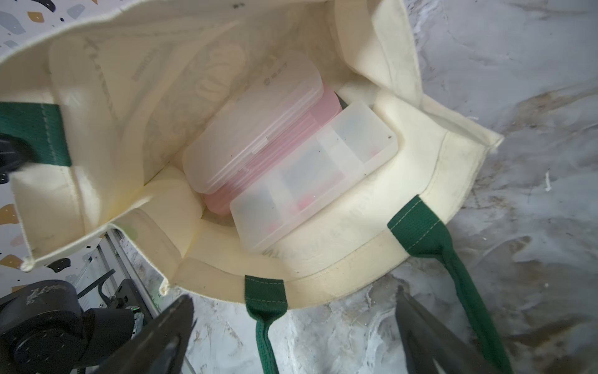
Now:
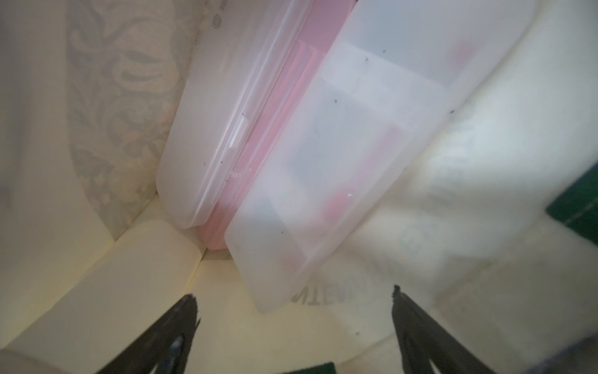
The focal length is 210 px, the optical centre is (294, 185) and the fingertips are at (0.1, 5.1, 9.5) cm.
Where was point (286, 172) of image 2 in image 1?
[283, 177]
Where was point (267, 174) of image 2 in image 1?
[271, 175]
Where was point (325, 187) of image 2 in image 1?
[303, 191]
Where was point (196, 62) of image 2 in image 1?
[244, 94]
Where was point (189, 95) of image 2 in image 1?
[232, 111]
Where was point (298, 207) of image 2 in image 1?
[284, 197]
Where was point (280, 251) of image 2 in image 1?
[267, 220]
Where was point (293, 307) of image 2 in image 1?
[263, 257]
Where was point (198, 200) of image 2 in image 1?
[217, 176]
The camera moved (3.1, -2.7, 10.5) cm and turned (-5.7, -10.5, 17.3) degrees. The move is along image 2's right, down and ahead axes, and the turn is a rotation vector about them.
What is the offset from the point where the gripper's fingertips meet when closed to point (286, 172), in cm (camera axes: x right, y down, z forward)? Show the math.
Match in image 1: (283, 177)
Lens distortion: small
Corrected for the turn = (283, 177) rotated by (5.7, 10.5, -17.3) degrees = (316, 154)
Shift in x = 316 − 286 = 30 px
Pixels from centre = 316 − 294 = 22 px
Depth = (focal length × move right − pixels from centre × move ahead) ÷ shift = (210 × 3.1 − 22 × 10.5) ÷ 30 = (651 − 231) ÷ 30 = 420 ÷ 30 = 14.0 cm
Right of the camera = (x − centre x) × depth ÷ focal length = (286 − 294) × 14.0 ÷ 210 = -0.5 cm
Down from the camera = (y − centre y) × depth ÷ focal length = (172 − 185) × 14.0 ÷ 210 = -0.9 cm
Offset = (right, down, depth) − fingertips = (-0.5, -0.9, 14.0) − (0.1, 5.1, 9.5) = (-0.6, -6.0, 4.5) cm
Between the fingers? no
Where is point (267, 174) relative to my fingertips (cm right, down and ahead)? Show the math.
Match in image 1: (271, 175)
Lens distortion: small
Corrected for the turn = (271, 175) rotated by (5.7, 10.5, -17.3) degrees = (304, 156)
Shift in x = 304 − 267 = 37 px
Pixels from centre = 304 − 294 = 10 px
Depth = (focal length × move right − pixels from centre × move ahead) ÷ shift = (210 × 3.1 − 10 × 10.5) ÷ 37 = (651 − 105) ÷ 37 = 546 ÷ 37 = 14.8 cm
Right of the camera = (x − centre x) × depth ÷ focal length = (267 − 294) × 14.8 ÷ 210 = -1.9 cm
Down from the camera = (y − centre y) × depth ÷ focal length = (174 − 185) × 14.8 ÷ 210 = -0.8 cm
Offset = (right, down, depth) − fingertips = (-1.9, -0.8, 14.8) − (0.1, 5.1, 9.5) = (-2.0, -5.9, 5.3) cm
Between the fingers? no
